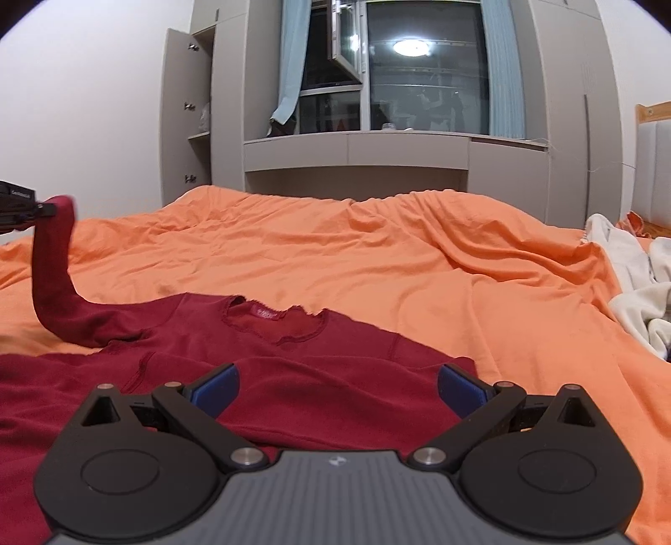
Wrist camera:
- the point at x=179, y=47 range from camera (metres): 1.5
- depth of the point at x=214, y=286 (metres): 0.5
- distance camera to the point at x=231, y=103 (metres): 1.7
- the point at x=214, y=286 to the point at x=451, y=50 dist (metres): 2.7
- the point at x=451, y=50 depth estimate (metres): 1.9
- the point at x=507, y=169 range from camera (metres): 1.4
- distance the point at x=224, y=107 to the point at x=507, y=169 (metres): 1.8
